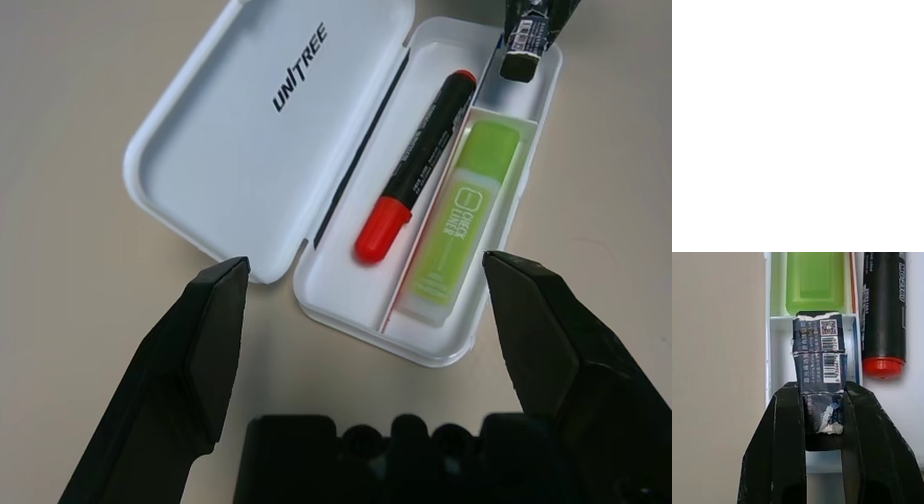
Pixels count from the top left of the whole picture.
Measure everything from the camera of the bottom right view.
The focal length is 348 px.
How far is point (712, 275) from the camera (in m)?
0.165
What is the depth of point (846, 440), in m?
0.104
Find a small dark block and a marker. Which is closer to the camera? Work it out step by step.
Small dark block: pixel (820, 351), depth ≈ 11.2 cm
Marker: pixel (885, 269), depth ≈ 14.6 cm
Compare the depths: 11.2 < 14.6
Closer to the camera: small dark block
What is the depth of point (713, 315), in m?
0.161
